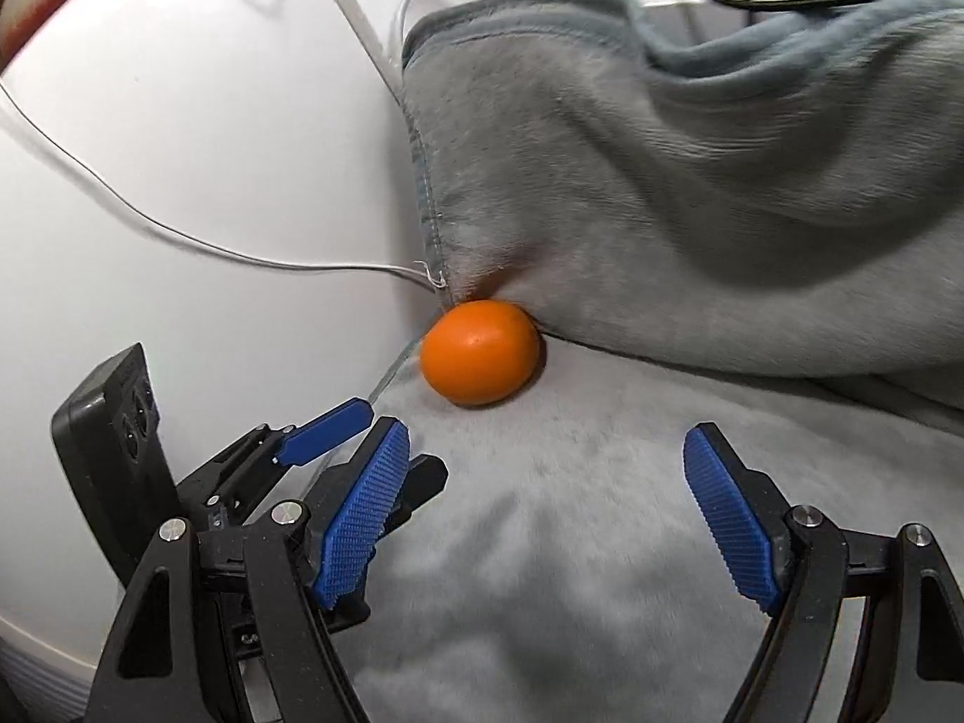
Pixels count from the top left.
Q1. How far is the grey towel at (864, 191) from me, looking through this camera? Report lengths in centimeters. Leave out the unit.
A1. 11.1

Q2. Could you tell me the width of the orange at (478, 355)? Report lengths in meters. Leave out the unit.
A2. 0.073

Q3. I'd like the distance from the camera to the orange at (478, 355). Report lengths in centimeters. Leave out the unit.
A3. 25.2

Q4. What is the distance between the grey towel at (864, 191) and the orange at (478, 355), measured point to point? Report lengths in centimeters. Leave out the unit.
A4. 21.3

